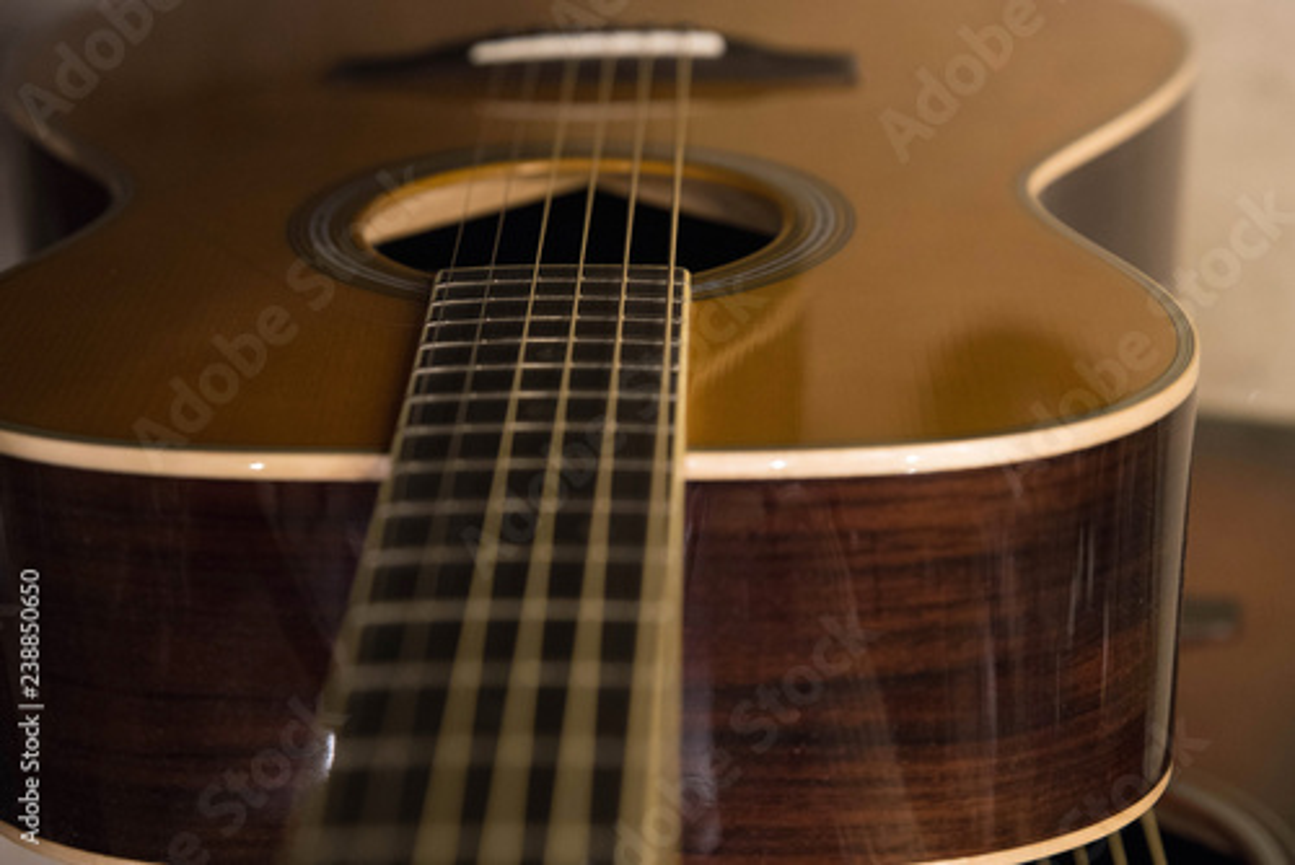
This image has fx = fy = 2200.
**Question:** Longest side of the fret wire at 508,612 — how long?
**Answer:** 5.5 cm

**Question:** wondering how long the sound hole at 527,200 is
**Answer:** 10.9 cm

**Question:** I want the one farther from the camera, the fret wire at 508,612 or the sound hole at 527,200.
**Answer:** the sound hole

